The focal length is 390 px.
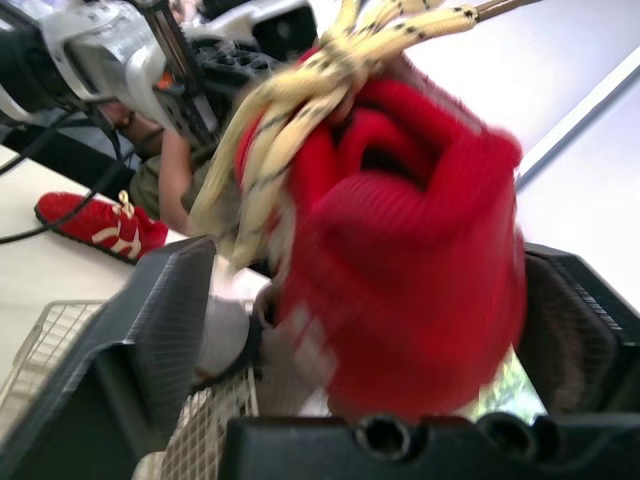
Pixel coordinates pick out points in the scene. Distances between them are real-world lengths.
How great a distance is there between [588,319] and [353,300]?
0.135ft

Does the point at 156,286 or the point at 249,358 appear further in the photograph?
the point at 249,358

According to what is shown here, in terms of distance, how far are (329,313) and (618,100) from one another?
0.928 m

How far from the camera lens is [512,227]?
0.257 ft

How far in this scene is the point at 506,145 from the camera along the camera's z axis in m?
0.073

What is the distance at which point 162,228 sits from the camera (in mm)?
571

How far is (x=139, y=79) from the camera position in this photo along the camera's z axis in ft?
0.731

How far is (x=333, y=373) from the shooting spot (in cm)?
9.1

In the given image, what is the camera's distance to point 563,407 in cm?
6.8

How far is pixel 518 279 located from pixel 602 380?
0.022 meters

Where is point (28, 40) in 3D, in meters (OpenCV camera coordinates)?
(-0.202, -0.137, 0.267)

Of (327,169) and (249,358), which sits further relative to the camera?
(249,358)

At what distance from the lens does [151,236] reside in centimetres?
55.3

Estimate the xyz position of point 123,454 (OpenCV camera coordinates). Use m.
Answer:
(-0.032, 0.035, 0.063)

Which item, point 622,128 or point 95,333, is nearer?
point 95,333

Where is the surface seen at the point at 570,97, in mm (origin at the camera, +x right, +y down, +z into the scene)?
(511, -295, 801)

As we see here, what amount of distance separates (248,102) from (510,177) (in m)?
0.064

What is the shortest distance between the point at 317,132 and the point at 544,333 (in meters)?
0.062

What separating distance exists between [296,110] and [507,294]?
6.0cm

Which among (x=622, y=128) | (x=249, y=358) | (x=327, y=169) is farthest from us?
(x=622, y=128)

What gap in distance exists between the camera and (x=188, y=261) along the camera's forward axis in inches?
3.24

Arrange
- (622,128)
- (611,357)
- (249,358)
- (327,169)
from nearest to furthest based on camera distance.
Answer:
(611,357) < (327,169) < (249,358) < (622,128)

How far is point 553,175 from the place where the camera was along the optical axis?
0.791 metres
